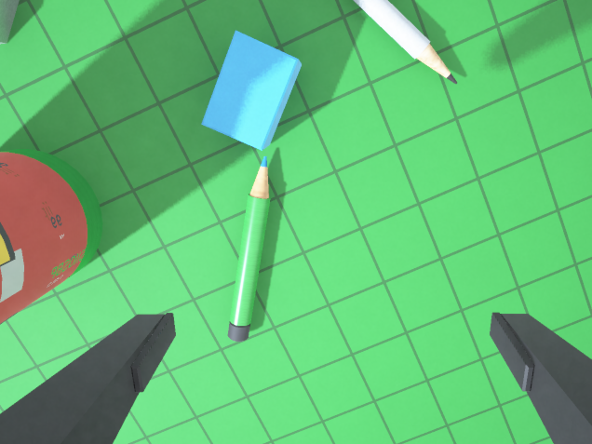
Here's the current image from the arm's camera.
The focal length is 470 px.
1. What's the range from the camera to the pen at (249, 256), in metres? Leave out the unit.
0.223
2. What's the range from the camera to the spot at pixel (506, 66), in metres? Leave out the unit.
0.205
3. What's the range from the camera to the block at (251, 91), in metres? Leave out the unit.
0.187
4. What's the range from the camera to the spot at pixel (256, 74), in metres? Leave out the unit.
0.186
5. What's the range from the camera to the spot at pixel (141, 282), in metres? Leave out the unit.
0.241
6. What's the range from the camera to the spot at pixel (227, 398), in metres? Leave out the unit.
0.254
